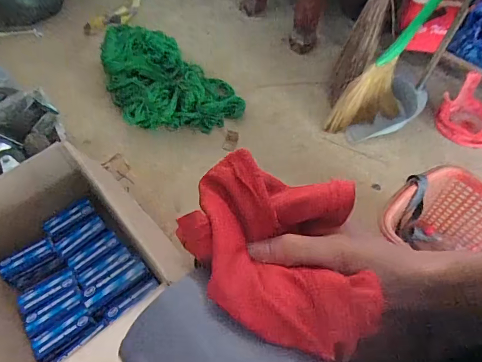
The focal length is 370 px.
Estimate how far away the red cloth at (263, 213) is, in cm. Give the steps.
Endpoints: (175, 231), (384, 296)
Real size ≈ 14.0 cm
Apparent size = √((384 − 175)² + (296 − 231)²) = 219 px
Distance = focal length × real size / apparent size = 370 × 14.0 / 219 = 23.7 cm
